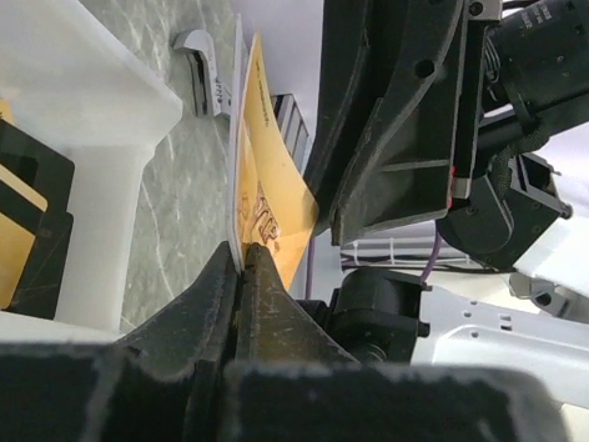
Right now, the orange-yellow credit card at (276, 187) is 2.3 cm from the gripper tips.
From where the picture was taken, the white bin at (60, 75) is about 22.5 cm away.
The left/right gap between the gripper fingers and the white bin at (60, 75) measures 8.2 cm left.
